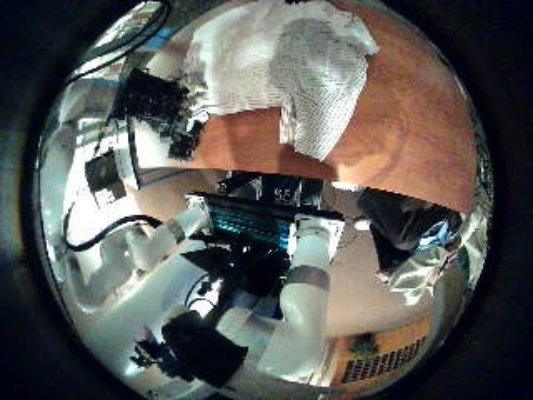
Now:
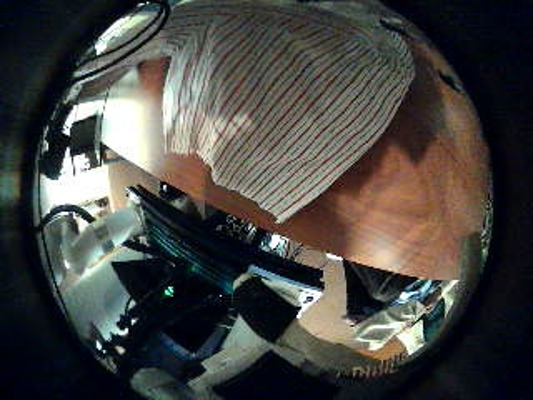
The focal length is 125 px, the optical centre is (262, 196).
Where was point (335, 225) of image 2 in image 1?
[327, 166]
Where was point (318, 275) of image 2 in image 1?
[339, 215]
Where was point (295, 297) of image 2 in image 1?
[327, 230]
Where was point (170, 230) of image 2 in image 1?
[235, 211]
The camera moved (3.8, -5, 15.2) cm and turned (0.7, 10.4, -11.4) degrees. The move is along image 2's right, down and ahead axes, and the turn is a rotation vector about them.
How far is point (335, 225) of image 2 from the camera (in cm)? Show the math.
Same point in image 1: (327, 166)
Lens distortion: too large to triangulate
Depth by eye ≈ 7.5 cm
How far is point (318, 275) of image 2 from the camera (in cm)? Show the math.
Same point in image 1: (339, 215)
Lens distortion: too large to triangulate
Depth by eye ≈ 18.7 cm
